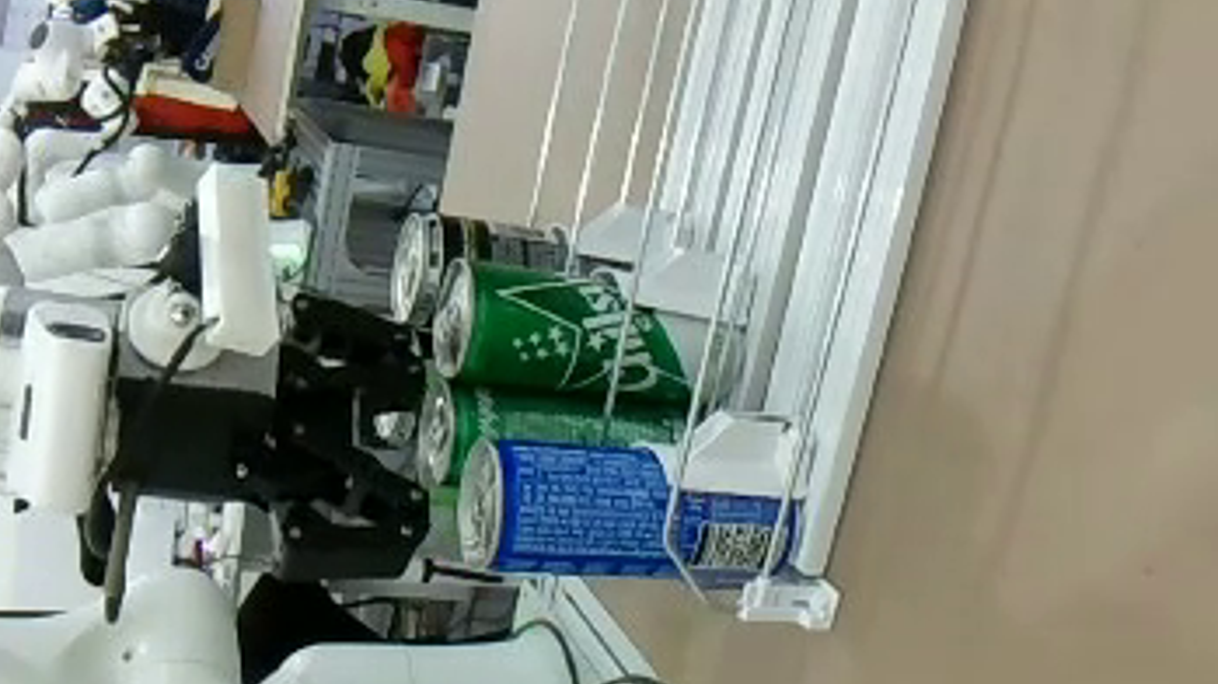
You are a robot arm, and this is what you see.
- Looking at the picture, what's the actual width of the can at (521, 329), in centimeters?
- About 5.3 centimeters
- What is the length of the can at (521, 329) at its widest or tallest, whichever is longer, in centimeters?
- About 14.1 centimeters
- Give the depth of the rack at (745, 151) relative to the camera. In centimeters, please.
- About 59.7 centimeters
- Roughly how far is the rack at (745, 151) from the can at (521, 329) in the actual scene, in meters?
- About 0.155 meters
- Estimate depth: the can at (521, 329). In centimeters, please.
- About 53.0 centimeters
